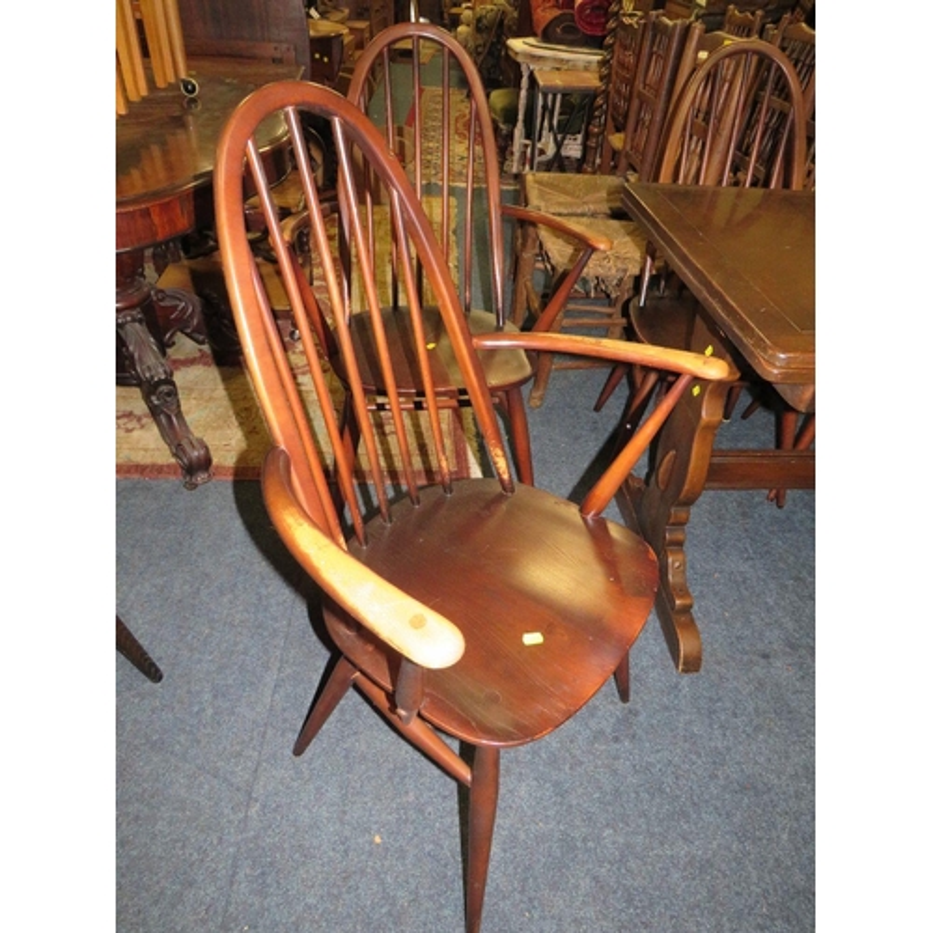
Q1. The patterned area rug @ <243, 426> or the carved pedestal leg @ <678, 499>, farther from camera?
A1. As for the patterned area rug @ <243, 426> and the carved pedestal leg @ <678, 499>, the farther away is the patterned area rug.

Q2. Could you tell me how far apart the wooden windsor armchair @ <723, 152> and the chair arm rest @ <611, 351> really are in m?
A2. In the real scene, the wooden windsor armchair @ <723, 152> and the chair arm rest @ <611, 351> are separated by 0.81 m, point to point.

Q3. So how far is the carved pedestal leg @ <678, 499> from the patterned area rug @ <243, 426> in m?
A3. The estimated distance from the patterned area rug @ <243, 426> to the carved pedestal leg @ <678, 499> is 1.04 m.

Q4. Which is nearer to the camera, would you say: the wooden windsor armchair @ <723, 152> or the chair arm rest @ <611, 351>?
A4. Out of the wooden windsor armchair @ <723, 152> and the chair arm rest @ <611, 351>, closest to the camera is the chair arm rest.

